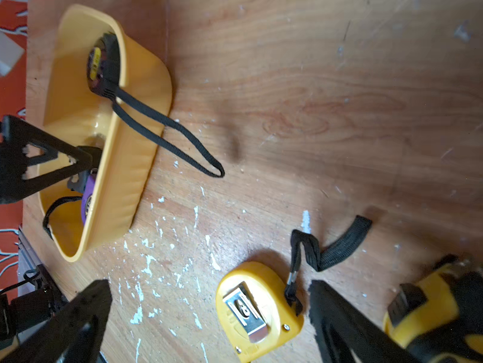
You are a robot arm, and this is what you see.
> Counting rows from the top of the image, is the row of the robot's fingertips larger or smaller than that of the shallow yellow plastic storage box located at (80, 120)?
larger
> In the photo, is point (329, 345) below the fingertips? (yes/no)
yes
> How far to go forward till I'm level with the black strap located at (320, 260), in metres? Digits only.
0.037
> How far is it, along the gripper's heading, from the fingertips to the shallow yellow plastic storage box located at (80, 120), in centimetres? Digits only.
23.1
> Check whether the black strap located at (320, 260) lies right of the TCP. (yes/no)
yes
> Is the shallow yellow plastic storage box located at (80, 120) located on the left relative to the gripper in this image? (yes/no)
yes
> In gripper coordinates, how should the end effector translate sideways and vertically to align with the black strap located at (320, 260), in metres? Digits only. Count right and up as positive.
(0.072, -0.020)
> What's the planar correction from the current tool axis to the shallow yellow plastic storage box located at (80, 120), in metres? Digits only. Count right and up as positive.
(-0.192, 0.026)
